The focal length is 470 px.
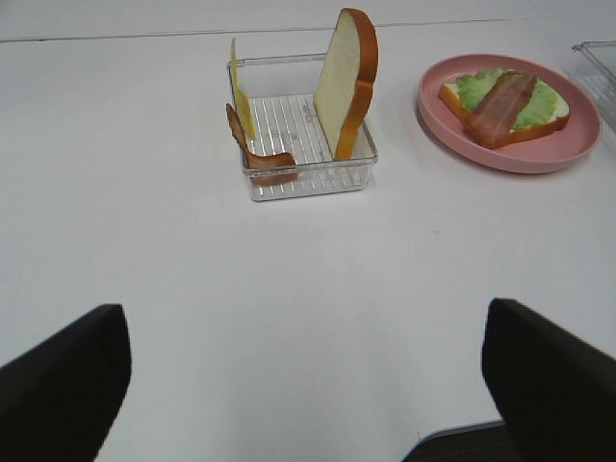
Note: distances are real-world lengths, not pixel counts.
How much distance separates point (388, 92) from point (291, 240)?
27.2 centimetres

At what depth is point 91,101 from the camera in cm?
57.2

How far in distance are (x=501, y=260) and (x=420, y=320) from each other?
0.360ft

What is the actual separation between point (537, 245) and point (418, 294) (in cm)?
13.8

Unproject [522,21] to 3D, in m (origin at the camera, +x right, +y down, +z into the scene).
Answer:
(0.342, -0.298, 0.759)

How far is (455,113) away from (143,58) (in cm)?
41.0

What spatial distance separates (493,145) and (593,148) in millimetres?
102

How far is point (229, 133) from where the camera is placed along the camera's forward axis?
549 millimetres

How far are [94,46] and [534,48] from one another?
62.6 cm

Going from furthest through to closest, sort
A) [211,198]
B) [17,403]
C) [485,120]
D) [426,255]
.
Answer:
1. [485,120]
2. [211,198]
3. [426,255]
4. [17,403]

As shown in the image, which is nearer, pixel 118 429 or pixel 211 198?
pixel 118 429

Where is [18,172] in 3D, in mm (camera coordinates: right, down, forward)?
(-294, -38, 490)

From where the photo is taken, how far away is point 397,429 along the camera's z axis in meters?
0.345

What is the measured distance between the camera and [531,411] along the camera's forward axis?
0.328 feet

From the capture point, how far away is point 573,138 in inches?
21.95

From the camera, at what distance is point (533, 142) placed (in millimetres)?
553

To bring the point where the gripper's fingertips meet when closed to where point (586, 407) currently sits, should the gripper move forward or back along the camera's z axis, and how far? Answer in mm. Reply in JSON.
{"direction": "back", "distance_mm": 39}

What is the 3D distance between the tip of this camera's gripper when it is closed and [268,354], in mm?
270

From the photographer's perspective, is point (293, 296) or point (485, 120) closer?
point (293, 296)

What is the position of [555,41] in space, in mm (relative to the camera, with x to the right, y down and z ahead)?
(376, -253, 724)

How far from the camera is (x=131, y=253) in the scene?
1.420ft

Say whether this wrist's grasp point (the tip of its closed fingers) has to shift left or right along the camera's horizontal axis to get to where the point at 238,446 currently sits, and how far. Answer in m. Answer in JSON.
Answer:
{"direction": "left", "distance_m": 0.047}

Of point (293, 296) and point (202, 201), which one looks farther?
point (202, 201)

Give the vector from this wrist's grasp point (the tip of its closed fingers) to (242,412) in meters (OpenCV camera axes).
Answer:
(-0.047, 0.115, 0.226)

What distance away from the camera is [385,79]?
2.091 feet

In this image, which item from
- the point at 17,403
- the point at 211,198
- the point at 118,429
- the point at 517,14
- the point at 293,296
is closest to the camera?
the point at 17,403

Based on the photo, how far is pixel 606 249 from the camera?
46.4 centimetres
